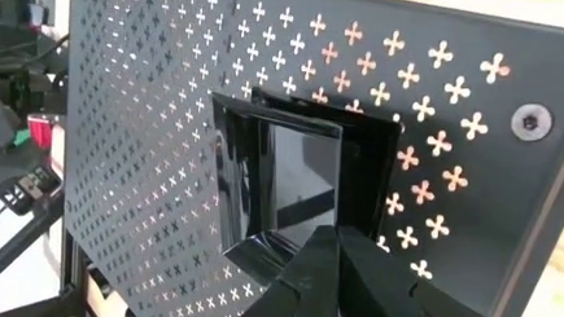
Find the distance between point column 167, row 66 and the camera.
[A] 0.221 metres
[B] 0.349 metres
[A] 0.221 metres
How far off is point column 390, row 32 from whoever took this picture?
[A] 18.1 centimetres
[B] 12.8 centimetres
[B] 12.8 centimetres
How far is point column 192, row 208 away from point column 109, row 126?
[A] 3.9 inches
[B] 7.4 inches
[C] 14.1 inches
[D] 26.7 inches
[A] 3.9 inches
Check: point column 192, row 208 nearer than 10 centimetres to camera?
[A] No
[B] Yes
[A] No
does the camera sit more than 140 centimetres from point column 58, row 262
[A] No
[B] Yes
[A] No
